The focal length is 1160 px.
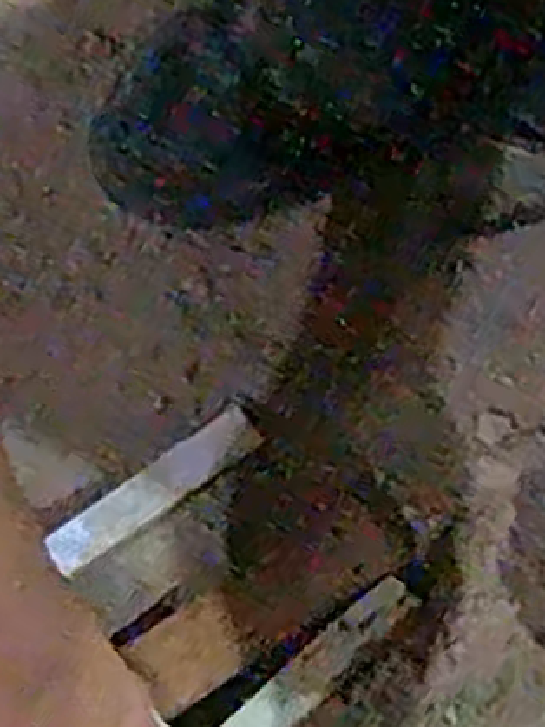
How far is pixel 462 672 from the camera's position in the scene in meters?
0.474

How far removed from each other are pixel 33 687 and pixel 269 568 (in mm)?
107

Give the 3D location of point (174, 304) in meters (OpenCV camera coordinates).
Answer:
(-0.043, -0.026, 0.525)

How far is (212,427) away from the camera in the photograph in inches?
19.83

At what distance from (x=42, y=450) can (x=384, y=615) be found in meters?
0.162

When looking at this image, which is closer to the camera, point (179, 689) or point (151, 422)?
point (179, 689)

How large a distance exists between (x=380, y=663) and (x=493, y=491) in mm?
88

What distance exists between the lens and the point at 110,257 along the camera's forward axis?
20.88 inches

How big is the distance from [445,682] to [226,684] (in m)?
0.091

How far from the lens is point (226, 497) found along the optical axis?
494 mm

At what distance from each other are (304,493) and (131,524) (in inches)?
2.95

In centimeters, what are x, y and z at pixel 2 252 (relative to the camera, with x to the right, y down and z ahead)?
(-12.1, -4.9, 53.8)

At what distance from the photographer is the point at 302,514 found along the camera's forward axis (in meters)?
0.494

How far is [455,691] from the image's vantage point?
472mm

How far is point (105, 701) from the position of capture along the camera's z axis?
46.0cm

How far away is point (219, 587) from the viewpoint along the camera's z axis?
1.573ft

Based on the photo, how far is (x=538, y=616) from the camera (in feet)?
1.556

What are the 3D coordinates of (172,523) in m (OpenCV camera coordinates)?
(-0.042, 0.067, 0.487)

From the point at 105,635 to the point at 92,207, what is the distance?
0.192 meters
